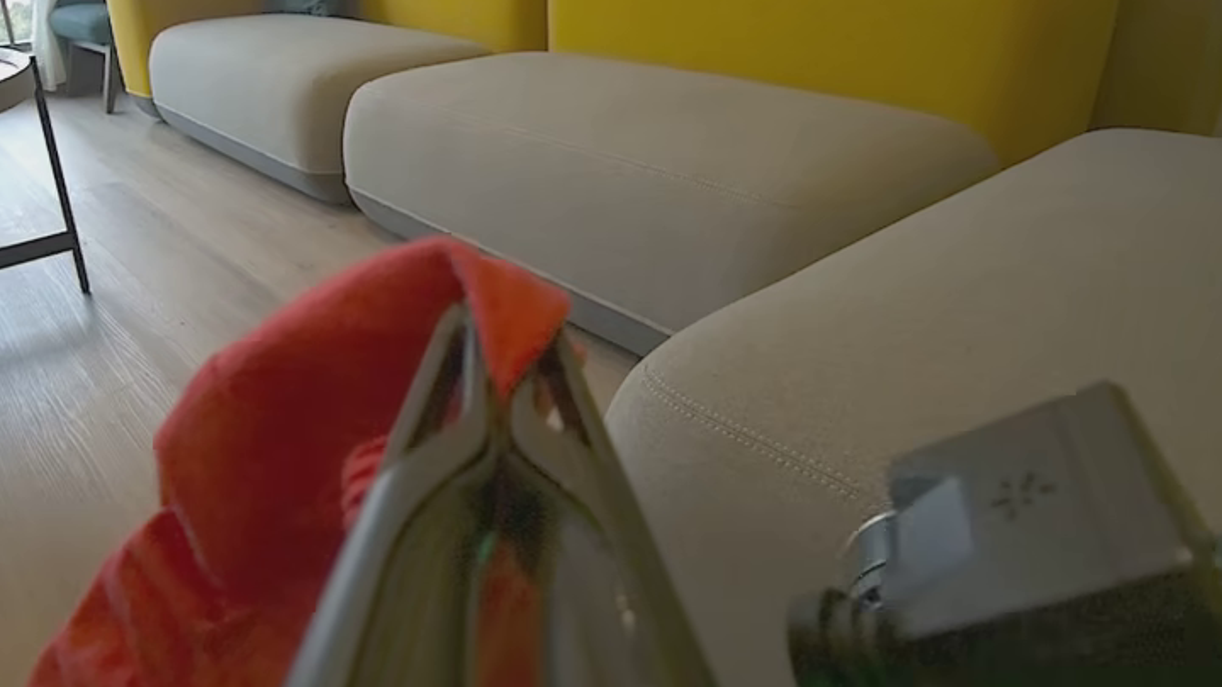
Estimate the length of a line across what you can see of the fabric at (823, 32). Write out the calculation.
Physical span ≈ 109.0 cm
Edges: (554, 32), (1110, 32)
Span in the image = 1110 − 554 = 556 px
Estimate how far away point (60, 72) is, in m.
3.16
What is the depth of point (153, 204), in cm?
201.4
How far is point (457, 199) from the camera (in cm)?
148.7
